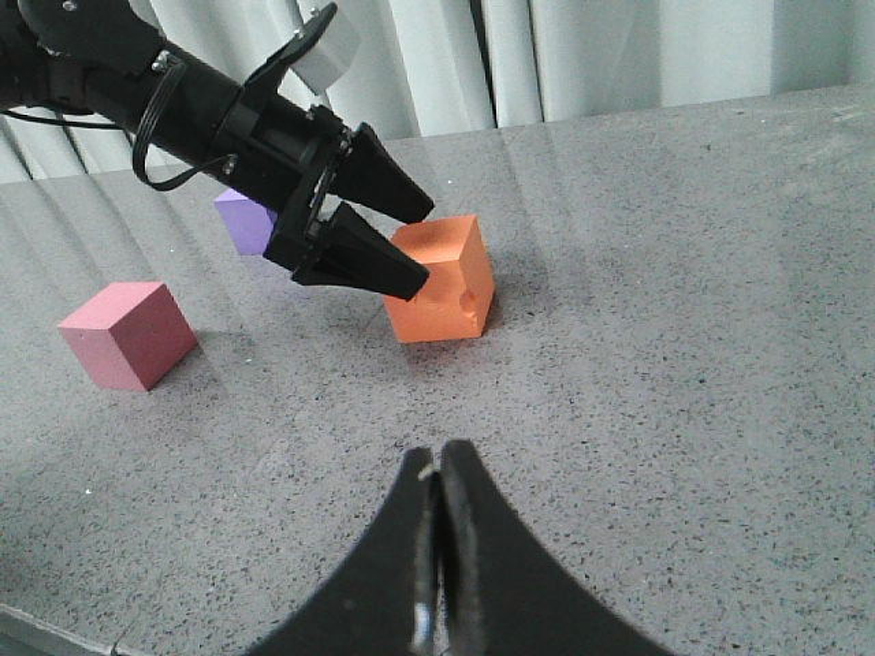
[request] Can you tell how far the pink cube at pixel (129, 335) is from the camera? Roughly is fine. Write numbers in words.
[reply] Forty-eight centimetres
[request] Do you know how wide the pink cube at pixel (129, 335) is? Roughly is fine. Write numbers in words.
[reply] Eight centimetres
